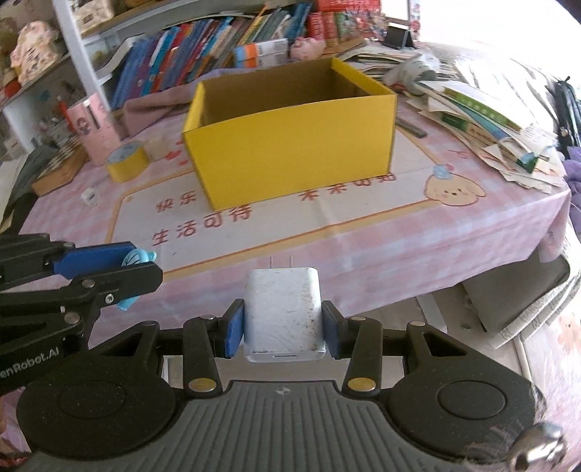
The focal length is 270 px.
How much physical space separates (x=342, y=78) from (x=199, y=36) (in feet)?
1.633

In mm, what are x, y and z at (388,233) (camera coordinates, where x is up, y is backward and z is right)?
(10, -285, 118)

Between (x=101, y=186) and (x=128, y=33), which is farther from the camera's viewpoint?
(x=128, y=33)

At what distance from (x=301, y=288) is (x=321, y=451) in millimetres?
101

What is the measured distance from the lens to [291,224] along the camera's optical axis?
310 mm

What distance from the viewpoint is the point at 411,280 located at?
0.339 m

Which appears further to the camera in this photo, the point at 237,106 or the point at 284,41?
the point at 284,41

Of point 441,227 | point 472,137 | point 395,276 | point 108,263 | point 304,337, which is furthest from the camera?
point 472,137

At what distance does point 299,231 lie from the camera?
302mm

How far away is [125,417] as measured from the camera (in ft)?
0.130

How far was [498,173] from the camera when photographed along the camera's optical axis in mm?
324

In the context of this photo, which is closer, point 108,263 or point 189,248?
point 108,263

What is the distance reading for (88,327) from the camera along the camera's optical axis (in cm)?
8.6

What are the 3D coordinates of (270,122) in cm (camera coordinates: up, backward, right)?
(12.3, -25.9, -1.2)

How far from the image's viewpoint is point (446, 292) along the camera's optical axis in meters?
0.961

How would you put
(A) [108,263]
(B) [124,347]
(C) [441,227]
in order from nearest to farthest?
(B) [124,347] < (A) [108,263] < (C) [441,227]

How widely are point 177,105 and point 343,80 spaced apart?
0.447m

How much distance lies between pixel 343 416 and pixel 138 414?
1.65 inches

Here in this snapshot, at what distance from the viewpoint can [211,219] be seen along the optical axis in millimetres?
334

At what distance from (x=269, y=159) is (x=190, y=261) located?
146 mm

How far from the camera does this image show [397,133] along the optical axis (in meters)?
0.411

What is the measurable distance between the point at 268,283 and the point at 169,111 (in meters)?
0.653

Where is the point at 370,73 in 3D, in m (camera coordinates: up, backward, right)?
(0.384, -0.508, 0.203)
